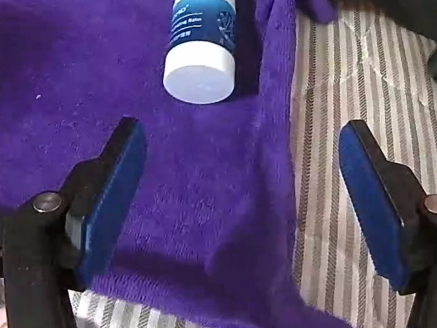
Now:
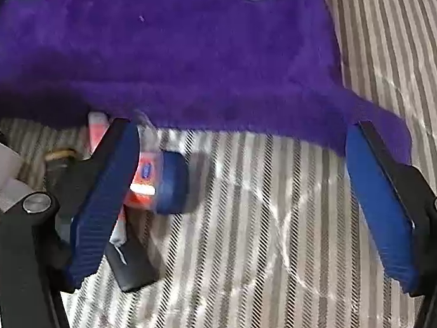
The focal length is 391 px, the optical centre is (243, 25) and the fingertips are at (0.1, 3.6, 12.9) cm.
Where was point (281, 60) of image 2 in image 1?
[213, 212]
